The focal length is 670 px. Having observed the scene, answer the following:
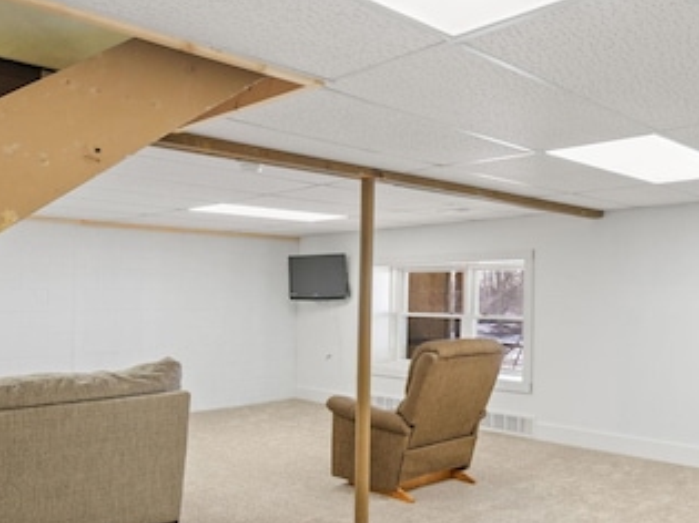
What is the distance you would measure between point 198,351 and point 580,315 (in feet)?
14.5

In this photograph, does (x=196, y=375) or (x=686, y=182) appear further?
(x=196, y=375)

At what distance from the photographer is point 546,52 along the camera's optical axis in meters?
2.01

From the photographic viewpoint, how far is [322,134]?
3318 millimetres

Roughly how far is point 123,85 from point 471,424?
3299 millimetres

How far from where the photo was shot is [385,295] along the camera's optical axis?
25.4 ft

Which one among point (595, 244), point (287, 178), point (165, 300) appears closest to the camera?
point (287, 178)

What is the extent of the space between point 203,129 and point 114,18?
4.41ft

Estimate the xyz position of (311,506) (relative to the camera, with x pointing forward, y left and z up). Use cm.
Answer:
(414, 21, -149)

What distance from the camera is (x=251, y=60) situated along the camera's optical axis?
7.61 ft

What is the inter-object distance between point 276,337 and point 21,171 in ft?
22.6

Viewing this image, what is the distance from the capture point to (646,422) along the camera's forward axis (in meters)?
5.02

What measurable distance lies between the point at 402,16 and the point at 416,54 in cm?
29

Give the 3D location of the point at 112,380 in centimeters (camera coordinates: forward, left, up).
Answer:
(374, 117, -62)

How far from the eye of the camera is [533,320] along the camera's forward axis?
19.7 feet

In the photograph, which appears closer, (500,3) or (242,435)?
(500,3)

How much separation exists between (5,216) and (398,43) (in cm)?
112

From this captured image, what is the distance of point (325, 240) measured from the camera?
8.41 m

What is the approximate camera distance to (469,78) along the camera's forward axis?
2324 mm

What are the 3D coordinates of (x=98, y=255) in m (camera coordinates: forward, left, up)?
(7.54, 2.44, 0.03)

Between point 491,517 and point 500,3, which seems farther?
point 491,517

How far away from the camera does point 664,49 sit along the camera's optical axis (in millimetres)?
1910

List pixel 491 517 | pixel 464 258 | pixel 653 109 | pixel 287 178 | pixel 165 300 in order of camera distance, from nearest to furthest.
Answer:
pixel 653 109
pixel 491 517
pixel 287 178
pixel 464 258
pixel 165 300
